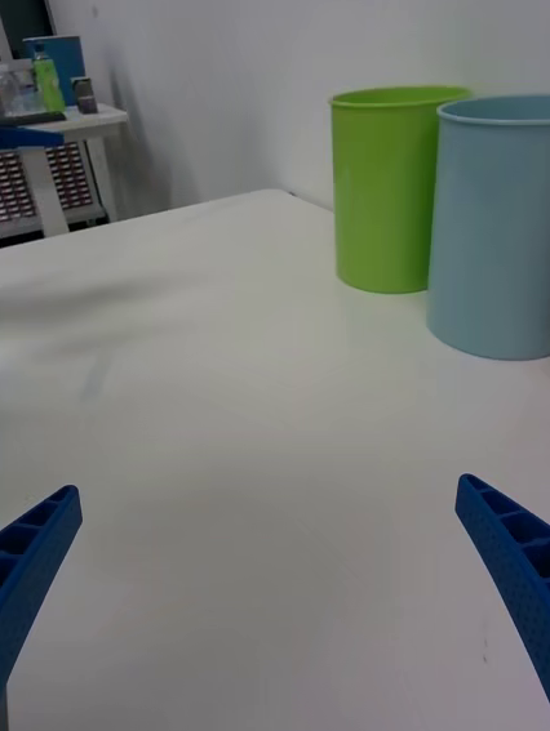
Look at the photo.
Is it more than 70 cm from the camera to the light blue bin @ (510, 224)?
no
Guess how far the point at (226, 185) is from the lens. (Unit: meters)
1.388 m
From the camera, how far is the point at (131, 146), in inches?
87.4 in
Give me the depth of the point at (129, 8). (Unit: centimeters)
162.9 cm
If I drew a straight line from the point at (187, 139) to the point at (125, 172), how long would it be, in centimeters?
112.6 cm
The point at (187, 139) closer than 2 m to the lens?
yes
